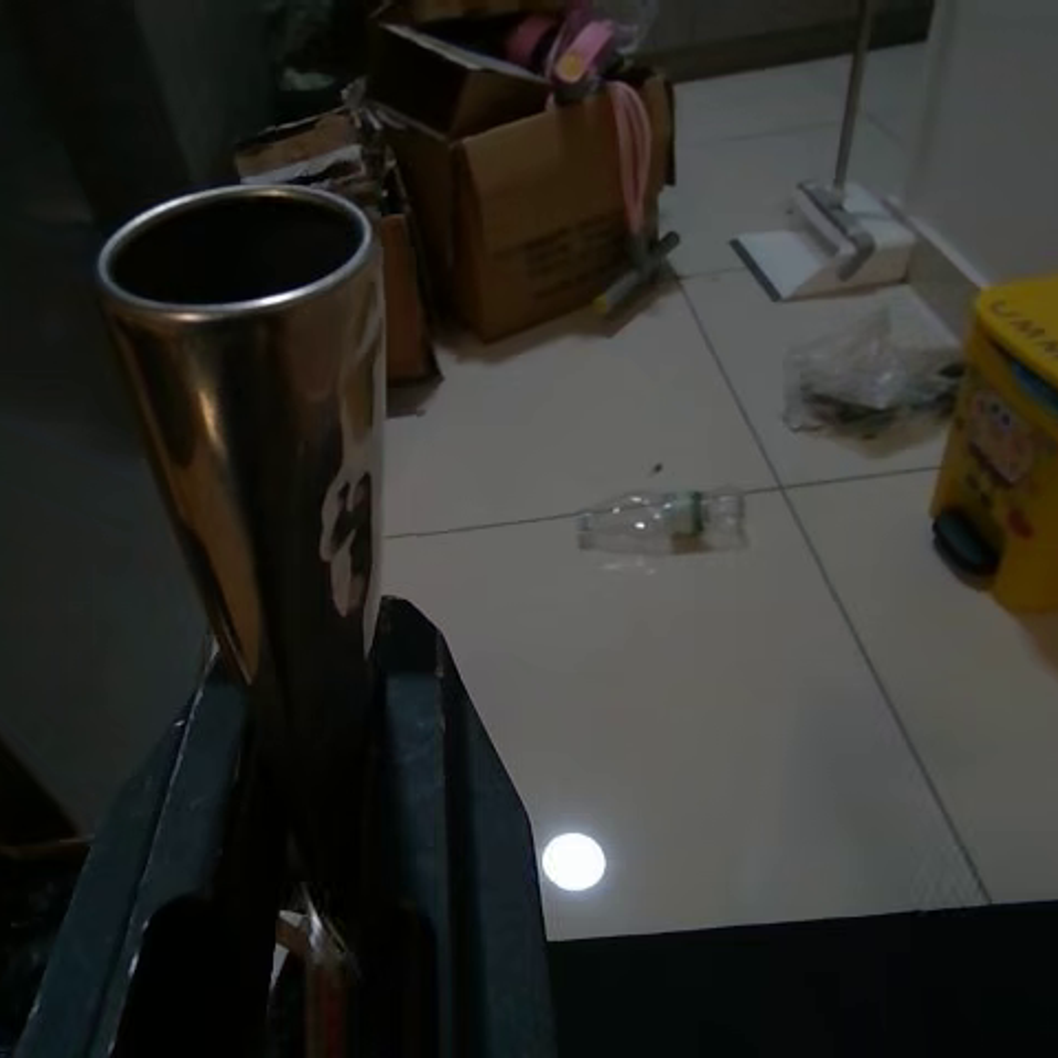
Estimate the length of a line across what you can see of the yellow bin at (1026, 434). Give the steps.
True span ≈ 33.5 cm
Edge pixels: (1026, 281), (1026, 613)
Apparent span = 613 − 281 = 332 px
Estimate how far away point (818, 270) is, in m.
1.39
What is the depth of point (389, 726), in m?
0.07
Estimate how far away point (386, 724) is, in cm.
7.2
